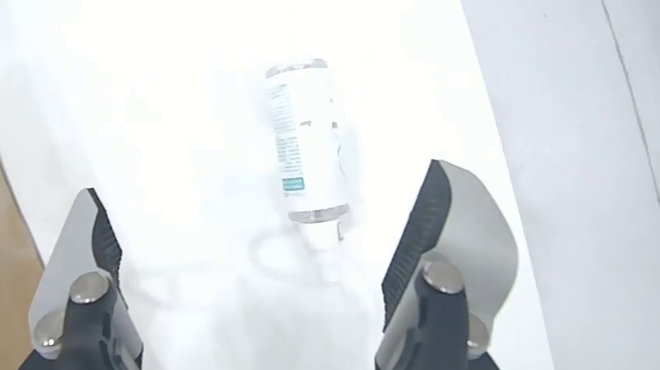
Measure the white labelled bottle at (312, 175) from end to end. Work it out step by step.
Physical size ≈ 11.2 cm
Edge pixels: (297, 62), (323, 248)
Size in the image = √((323 - 297)² + (248 - 62)²) = 188 px
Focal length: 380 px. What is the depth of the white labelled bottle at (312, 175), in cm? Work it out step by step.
Distance = focal length × physical size / size in the image = 380 × 11.2 / 188 = 22.6 cm
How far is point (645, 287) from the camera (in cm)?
76.0
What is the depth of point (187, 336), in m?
0.28
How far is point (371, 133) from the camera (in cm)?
25.1
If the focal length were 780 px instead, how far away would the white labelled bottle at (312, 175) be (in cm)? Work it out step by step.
Distance = focal length × physical size / size in the image = 780 × 11.2 / 188 = 46.5 cm
